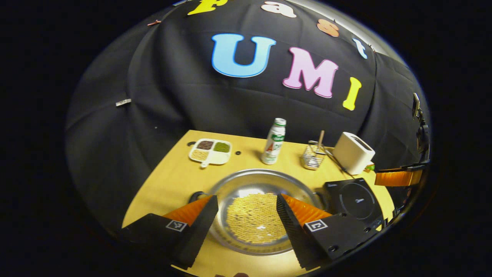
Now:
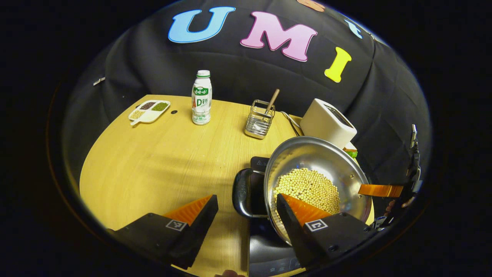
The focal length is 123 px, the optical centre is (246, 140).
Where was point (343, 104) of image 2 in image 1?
[356, 127]
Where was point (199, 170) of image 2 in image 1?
hidden
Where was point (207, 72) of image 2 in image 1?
[283, 121]
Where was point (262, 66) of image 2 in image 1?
[300, 106]
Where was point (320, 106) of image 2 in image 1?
[348, 138]
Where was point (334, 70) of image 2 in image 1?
[350, 100]
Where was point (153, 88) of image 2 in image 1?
[198, 124]
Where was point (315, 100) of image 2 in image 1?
[343, 133]
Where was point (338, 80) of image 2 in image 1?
[352, 108]
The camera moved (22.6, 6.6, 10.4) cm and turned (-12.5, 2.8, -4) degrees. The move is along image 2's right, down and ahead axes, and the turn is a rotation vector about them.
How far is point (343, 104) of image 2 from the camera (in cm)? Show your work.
Match in image 1: (356, 127)
Lens distortion: too large to triangulate
Estimated depth ≈ 62.6 cm
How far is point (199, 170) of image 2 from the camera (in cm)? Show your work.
Match in image 1: hidden, so can't triangulate
Estimated depth ≈ 27.0 cm
